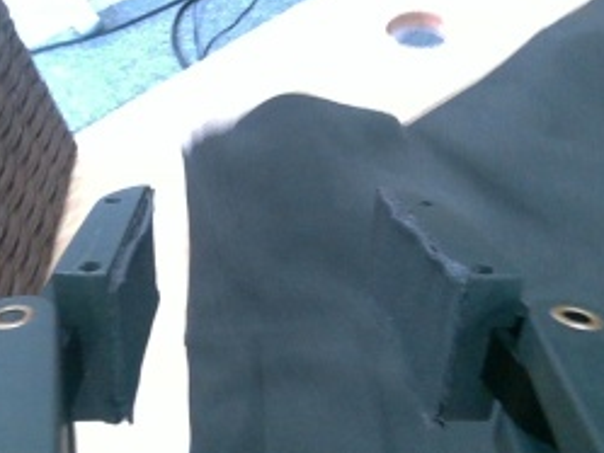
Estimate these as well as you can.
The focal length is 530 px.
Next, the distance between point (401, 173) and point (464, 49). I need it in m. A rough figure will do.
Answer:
0.12 m
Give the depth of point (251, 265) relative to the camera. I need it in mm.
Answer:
295 mm
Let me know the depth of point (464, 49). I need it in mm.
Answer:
387 mm
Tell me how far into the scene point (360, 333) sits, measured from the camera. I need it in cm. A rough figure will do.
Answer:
27 cm
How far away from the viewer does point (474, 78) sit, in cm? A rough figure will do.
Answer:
37 cm
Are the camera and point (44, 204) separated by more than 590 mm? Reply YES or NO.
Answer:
NO
